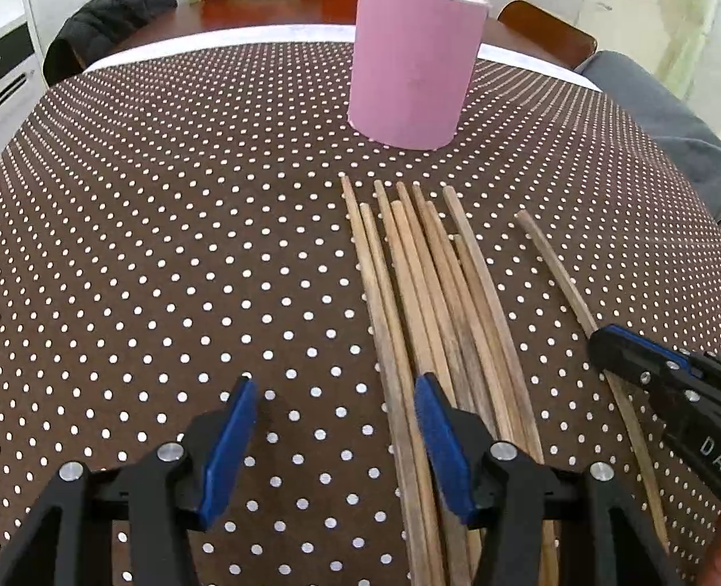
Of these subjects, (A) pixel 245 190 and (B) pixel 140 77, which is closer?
(A) pixel 245 190

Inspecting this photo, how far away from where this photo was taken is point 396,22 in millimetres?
151

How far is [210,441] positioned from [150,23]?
2.532ft

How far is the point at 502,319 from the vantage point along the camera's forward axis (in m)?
0.149

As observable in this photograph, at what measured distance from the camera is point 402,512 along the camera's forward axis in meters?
0.105

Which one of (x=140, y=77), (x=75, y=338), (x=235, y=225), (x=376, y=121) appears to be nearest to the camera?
(x=75, y=338)

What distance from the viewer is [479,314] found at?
150 mm

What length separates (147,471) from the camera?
0.201ft

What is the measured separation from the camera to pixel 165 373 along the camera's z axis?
0.396ft

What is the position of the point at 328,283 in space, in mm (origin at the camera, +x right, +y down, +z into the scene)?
(-14, -4, 153)

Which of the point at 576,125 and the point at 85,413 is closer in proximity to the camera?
the point at 85,413

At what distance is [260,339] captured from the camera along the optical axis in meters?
0.135

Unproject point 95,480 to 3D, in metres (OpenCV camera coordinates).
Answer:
(-0.064, 0.046, 0.059)

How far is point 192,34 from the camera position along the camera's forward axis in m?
0.361

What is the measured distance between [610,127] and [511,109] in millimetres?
186

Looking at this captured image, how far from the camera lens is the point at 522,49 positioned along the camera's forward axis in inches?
18.95

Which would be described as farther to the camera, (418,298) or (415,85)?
(415,85)

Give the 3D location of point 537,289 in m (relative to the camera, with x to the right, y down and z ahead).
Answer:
(0.091, -0.002, 0.166)

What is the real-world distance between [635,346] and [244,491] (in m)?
0.169

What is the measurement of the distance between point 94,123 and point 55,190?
0.094m

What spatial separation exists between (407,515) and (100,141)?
30.4 cm

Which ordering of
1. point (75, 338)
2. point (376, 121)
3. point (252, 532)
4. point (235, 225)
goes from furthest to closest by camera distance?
point (376, 121) > point (235, 225) > point (75, 338) > point (252, 532)

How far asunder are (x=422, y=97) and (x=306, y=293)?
0.139 m
